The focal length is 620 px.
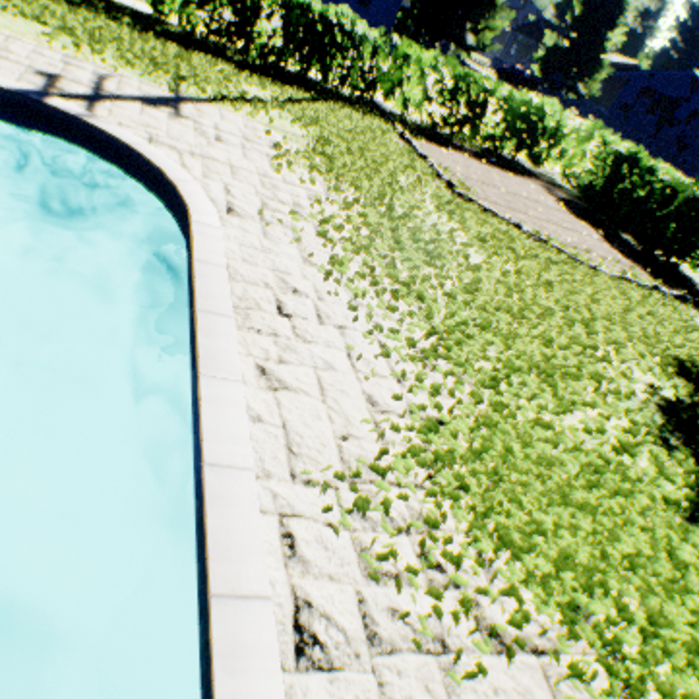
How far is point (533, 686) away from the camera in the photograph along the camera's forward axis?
3.33 meters

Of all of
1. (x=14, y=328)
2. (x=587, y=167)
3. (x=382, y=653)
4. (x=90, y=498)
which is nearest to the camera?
(x=382, y=653)

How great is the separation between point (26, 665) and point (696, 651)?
489 centimetres

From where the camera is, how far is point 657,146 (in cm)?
4451

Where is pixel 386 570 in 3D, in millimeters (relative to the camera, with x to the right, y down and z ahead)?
(208, 1247, 3562)

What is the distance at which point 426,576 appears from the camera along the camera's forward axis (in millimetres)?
3652

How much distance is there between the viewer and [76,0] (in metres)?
12.5

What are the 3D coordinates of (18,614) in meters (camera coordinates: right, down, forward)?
(-2.80, 2.24, 5.27)

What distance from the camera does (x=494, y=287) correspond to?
8136 millimetres

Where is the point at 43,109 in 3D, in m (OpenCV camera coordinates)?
(-3.70, -2.91, 7.34)

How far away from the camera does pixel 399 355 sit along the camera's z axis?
5693mm

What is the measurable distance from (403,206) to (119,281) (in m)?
4.44

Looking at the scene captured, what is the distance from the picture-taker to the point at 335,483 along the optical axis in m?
3.98

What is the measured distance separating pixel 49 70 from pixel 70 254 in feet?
8.56

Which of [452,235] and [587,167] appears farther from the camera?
[587,167]

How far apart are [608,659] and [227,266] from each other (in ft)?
13.9

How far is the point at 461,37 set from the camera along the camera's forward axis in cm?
3993

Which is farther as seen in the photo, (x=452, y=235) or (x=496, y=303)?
(x=452, y=235)

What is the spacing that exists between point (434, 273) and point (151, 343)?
3.56 m

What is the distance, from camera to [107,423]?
7606mm

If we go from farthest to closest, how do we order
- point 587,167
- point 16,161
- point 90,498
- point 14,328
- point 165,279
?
1. point 587,167
2. point 14,328
3. point 16,161
4. point 165,279
5. point 90,498

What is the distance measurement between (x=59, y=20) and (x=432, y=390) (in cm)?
990
